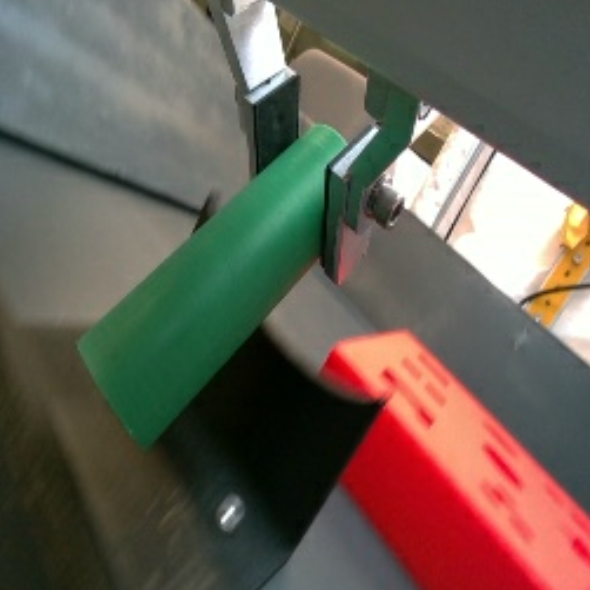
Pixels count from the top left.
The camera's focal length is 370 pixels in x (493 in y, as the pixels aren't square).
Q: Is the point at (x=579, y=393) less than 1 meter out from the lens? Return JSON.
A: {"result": true}
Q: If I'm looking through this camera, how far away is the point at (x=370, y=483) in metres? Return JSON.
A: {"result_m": 0.223}
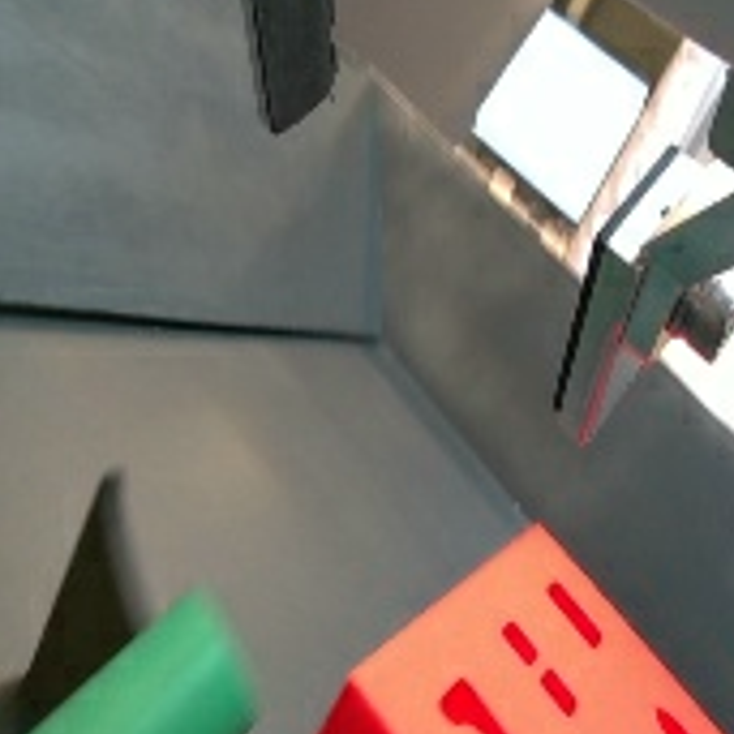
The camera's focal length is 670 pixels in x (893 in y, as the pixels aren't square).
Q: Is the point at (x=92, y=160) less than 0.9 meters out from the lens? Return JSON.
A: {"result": true}
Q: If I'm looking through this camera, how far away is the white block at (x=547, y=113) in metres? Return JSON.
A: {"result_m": 2.613}
